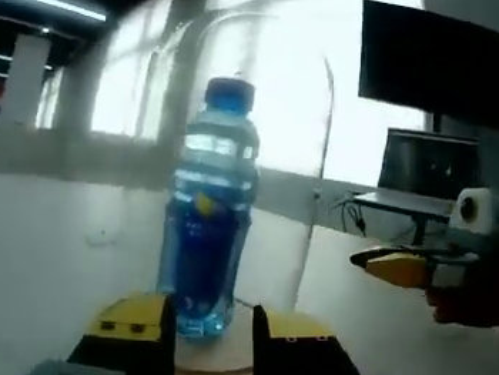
Question: in the image, relative to the blue Mizone bottle, is the monitor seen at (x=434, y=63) left or right?
Answer: Right

Question: Is the blue Mizone bottle too wide for the robot's fingers, which open to 0.026 m? Reply YES or NO.
Answer: YES

Question: Going by the picture alone, is the blue Mizone bottle up or down from the monitor? One word.
Answer: Down

Question: For the blue Mizone bottle to reach the monitor, which depth direction relative to the camera is needed: farther or closer?
Answer: Farther

